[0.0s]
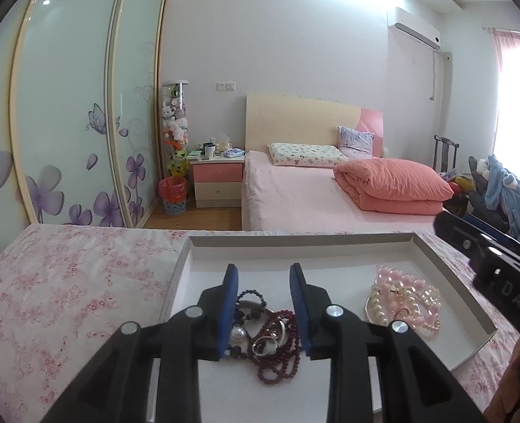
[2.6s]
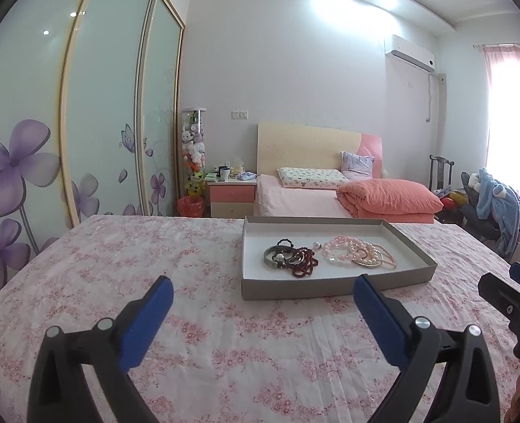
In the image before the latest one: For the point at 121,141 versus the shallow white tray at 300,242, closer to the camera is the shallow white tray at 300,242.
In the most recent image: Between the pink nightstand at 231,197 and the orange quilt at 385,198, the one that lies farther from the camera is the pink nightstand.
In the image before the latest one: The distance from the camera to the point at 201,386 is 0.4 feet.
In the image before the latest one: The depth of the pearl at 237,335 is 0.5 feet.
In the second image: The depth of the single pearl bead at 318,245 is 1.3 feet.
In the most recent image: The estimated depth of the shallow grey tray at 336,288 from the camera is 0.9 feet.
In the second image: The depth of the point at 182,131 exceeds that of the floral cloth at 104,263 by 5.5 feet.
